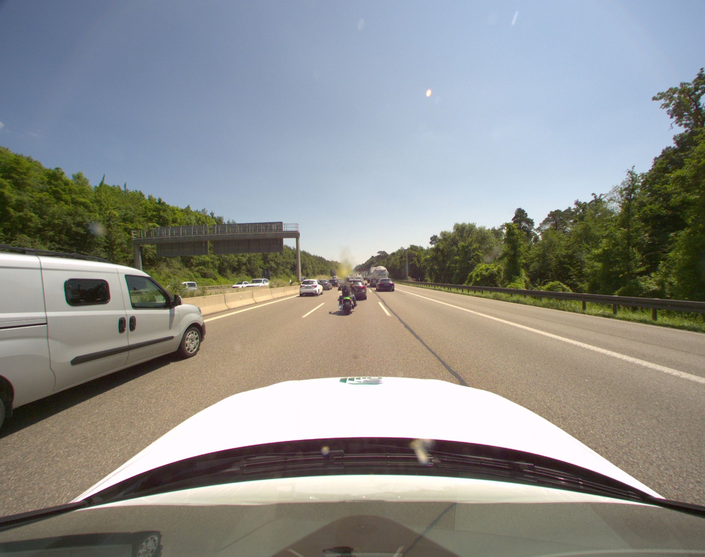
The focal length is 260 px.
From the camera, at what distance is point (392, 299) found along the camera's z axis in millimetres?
18637

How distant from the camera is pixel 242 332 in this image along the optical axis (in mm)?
7566

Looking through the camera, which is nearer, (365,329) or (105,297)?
(105,297)

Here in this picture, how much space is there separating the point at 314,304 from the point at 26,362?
43.4 feet

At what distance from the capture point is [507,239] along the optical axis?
120 ft

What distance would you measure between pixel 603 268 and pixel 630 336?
2213cm

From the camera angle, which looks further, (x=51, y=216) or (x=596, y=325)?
(x=51, y=216)

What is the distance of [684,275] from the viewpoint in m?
15.4

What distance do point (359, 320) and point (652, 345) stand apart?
721cm

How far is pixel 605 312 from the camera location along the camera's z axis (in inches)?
409

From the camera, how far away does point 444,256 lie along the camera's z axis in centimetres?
6395

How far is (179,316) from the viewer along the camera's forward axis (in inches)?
195

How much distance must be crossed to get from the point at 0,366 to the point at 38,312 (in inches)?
22.7

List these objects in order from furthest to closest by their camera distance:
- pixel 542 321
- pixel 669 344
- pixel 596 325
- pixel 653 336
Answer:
pixel 542 321 → pixel 596 325 → pixel 653 336 → pixel 669 344

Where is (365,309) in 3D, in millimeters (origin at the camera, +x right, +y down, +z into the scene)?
(392, 1563, 12873)

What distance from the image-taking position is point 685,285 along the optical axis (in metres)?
16.9

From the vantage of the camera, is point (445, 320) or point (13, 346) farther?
point (445, 320)

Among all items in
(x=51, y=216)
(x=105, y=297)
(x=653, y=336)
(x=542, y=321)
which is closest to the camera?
(x=105, y=297)

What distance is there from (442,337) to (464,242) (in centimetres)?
5070

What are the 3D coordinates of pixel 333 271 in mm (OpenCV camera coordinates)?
(-7395, -1717, 79857)

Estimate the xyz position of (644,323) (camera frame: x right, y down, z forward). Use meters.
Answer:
(8.71, 1.40, 7.99)

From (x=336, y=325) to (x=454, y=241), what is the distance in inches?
2012

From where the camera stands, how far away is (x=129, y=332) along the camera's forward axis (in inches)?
151
